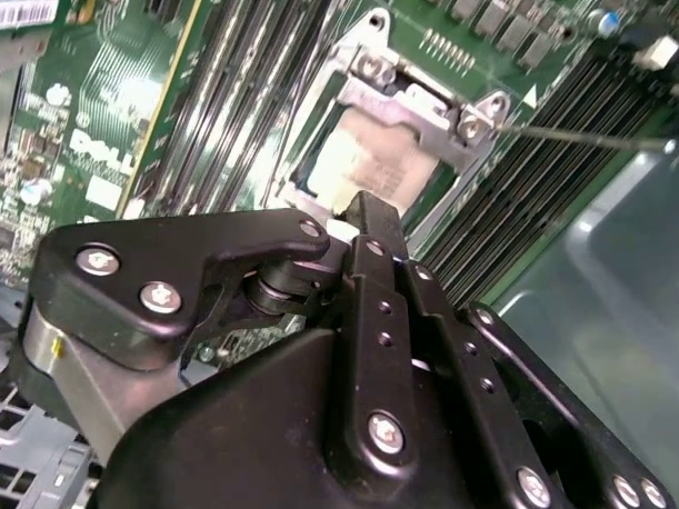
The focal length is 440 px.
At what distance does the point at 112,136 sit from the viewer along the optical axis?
0.584 feet

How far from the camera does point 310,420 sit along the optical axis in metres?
0.071

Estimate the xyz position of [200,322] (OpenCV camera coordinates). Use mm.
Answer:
(-31, 15, 98)

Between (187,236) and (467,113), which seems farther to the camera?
(467,113)

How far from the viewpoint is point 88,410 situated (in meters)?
0.069

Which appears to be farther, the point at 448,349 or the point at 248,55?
the point at 248,55

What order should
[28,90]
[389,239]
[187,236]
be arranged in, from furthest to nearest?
[28,90] > [389,239] > [187,236]

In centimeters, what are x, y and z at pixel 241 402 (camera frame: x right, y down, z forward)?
(-1.5, 2.3, 6.7)

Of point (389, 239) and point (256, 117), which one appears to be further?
point (256, 117)

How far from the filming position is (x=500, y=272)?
0.693 ft

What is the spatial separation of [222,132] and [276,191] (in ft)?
0.105

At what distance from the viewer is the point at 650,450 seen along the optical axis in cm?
13.1

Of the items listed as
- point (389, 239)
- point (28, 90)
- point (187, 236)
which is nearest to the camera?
point (187, 236)

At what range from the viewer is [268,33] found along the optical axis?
0.157 meters

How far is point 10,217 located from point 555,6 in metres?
0.241

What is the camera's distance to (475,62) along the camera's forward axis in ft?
0.537

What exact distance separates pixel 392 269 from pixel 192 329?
2.39 inches

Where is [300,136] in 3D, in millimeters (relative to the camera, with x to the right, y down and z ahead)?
(-16, -48, 176)

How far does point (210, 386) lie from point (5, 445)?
228mm

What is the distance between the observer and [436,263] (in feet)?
0.684

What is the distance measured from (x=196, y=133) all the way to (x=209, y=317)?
0.100 m

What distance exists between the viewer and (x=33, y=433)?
0.233 meters

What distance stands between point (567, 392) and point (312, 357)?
0.220 feet
